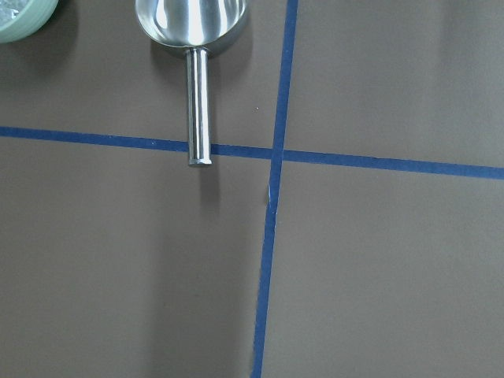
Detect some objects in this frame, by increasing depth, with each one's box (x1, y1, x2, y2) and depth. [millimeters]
- pale green bowl: [0, 0, 58, 43], 310 mm
- metal scoop: [135, 0, 250, 166], 317 mm

